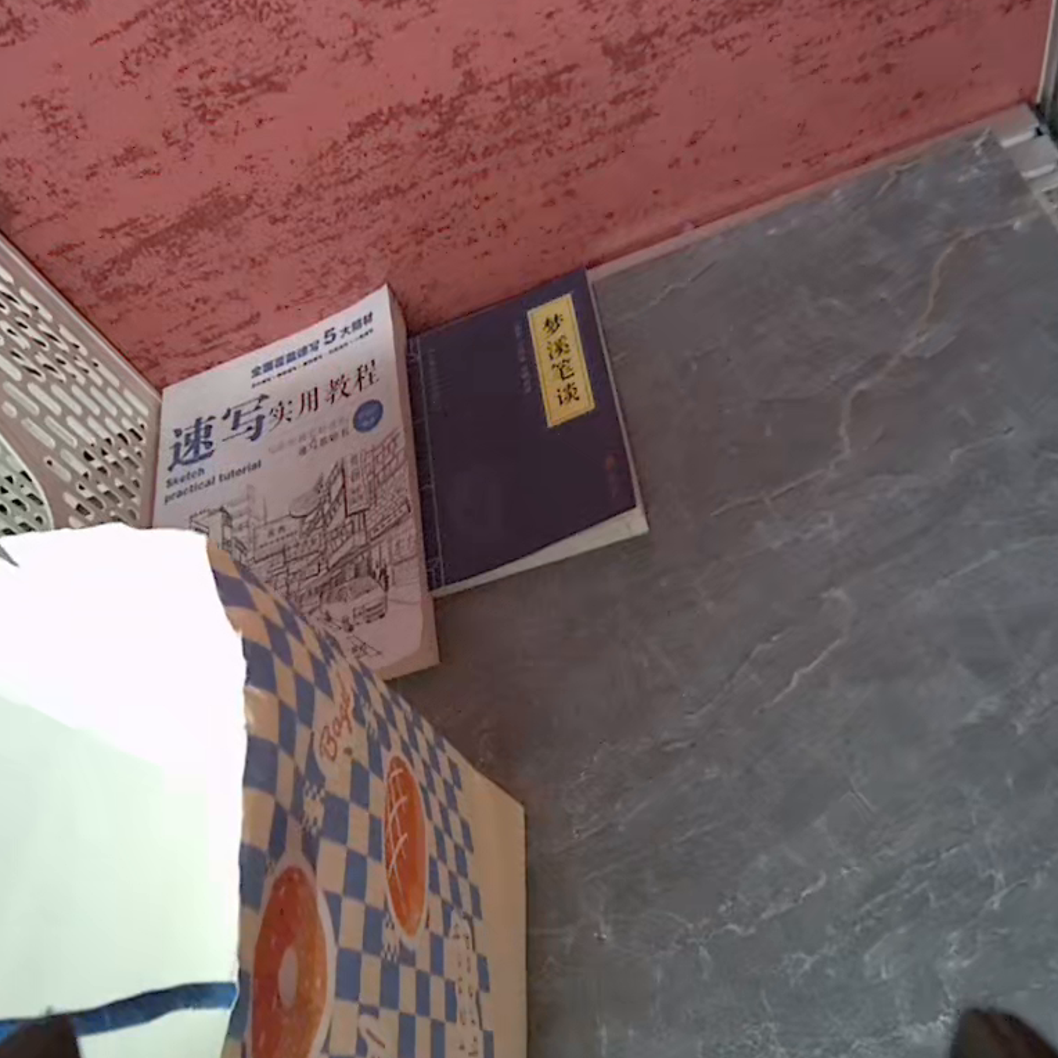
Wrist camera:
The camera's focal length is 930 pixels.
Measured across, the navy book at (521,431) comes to 127 mm.
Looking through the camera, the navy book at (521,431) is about 560 mm away.
